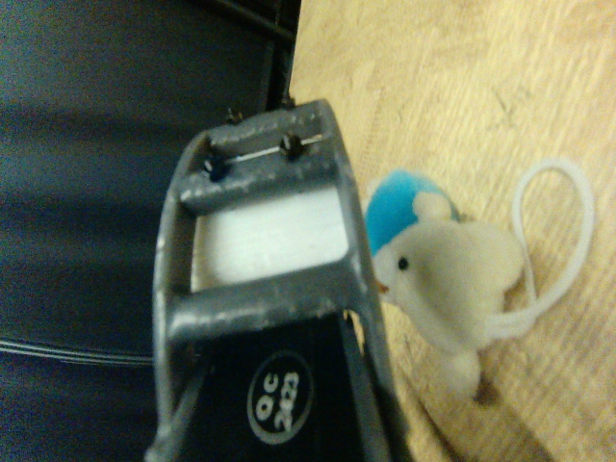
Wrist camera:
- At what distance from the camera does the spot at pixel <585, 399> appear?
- 5.0 cm.
